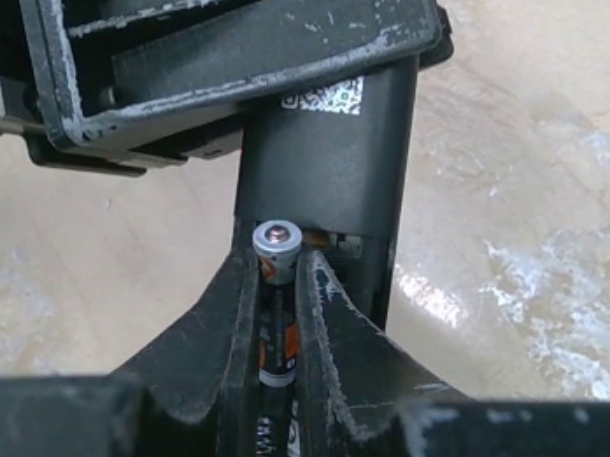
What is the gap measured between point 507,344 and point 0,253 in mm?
310

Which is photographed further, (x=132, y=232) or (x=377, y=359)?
(x=132, y=232)

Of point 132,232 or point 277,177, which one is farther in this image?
point 132,232

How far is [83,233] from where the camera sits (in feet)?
1.388

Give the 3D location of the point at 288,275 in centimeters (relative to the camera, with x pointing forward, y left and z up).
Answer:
(14.0, 0.3, -0.9)

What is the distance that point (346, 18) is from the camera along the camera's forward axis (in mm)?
144

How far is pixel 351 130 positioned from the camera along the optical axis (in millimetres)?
151

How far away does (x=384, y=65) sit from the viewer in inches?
5.90

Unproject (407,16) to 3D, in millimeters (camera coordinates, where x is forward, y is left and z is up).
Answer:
(142, -21, 44)

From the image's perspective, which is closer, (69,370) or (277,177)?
(277,177)

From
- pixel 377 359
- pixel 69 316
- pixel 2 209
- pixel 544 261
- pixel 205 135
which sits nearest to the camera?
pixel 377 359

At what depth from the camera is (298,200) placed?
15.4 centimetres

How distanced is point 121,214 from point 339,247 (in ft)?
0.957

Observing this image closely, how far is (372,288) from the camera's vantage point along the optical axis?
154 mm

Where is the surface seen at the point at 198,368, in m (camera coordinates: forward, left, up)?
(0.084, 0.013, -0.017)

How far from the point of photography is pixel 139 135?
0.507 ft

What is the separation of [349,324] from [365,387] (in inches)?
0.91

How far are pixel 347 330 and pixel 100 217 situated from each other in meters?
0.351

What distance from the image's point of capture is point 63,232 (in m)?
0.428

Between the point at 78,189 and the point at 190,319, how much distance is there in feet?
1.182

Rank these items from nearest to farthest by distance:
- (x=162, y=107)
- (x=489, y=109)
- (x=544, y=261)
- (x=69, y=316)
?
(x=162, y=107), (x=544, y=261), (x=489, y=109), (x=69, y=316)

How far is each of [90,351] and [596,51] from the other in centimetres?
32.5

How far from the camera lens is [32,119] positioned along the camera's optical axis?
0.483 feet
